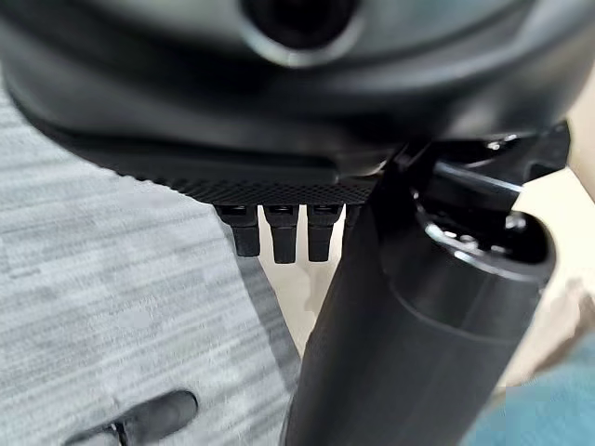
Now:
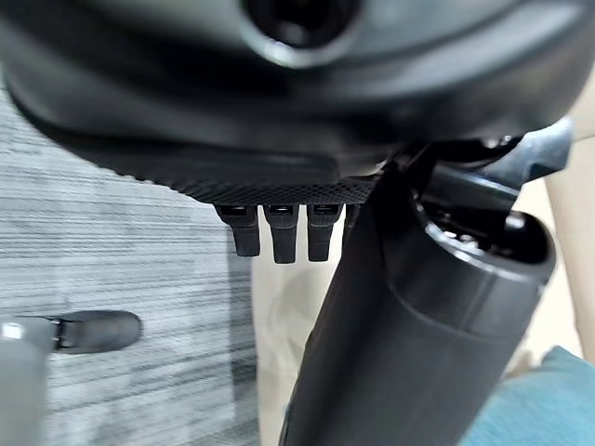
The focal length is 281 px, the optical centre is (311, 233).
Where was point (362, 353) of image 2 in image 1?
on the gripper
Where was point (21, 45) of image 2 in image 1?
on the gripper
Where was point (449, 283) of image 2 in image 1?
on the gripper
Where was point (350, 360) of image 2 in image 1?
on the gripper
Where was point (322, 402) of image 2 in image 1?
on the gripper
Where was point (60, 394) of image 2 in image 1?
out of view
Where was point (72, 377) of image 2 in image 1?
out of view
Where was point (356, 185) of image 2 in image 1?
on the gripper
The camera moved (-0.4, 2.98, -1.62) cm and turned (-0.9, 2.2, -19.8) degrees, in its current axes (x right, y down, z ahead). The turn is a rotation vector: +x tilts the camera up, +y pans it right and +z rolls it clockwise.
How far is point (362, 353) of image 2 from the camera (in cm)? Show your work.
Match in image 1: it moves with the camera, so can't triangulate
Depth by eye ≈ 6.6 cm
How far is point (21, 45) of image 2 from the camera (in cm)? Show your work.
Match in image 1: it moves with the camera, so can't triangulate
Depth by eye ≈ 4.2 cm
